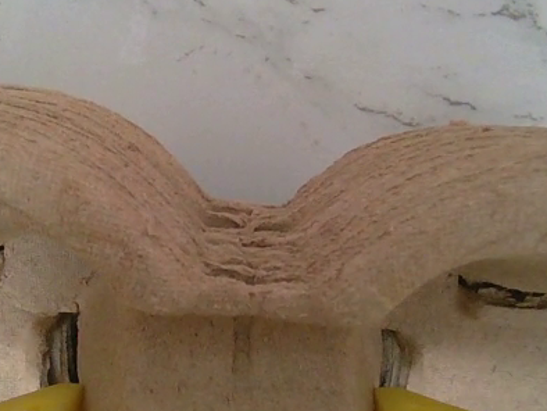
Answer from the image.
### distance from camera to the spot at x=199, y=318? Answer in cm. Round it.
7cm

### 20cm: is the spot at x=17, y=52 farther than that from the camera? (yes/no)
no

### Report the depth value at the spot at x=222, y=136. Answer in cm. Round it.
14cm

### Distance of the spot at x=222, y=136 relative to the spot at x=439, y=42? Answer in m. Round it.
0.06m

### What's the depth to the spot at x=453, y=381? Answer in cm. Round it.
10cm

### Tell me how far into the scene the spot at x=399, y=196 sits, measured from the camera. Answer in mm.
73mm

